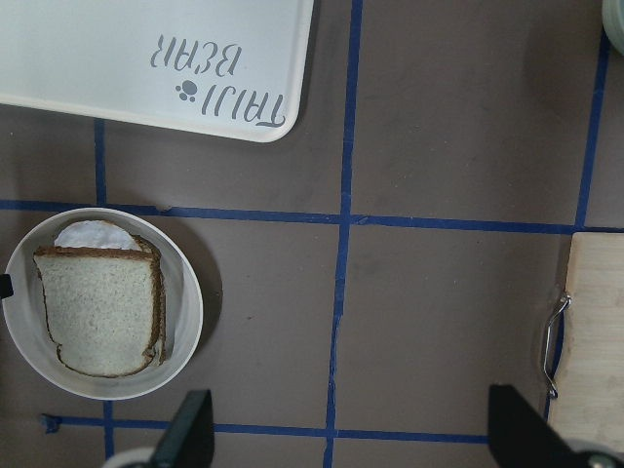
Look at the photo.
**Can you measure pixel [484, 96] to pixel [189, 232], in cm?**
31.9 cm

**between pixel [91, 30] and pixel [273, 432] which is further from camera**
pixel [273, 432]

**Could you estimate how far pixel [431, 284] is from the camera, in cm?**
46.8 cm

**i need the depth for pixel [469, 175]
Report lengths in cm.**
44.8 cm

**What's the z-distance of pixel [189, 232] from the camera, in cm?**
46.2 cm

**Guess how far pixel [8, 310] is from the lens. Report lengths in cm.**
45.1 cm

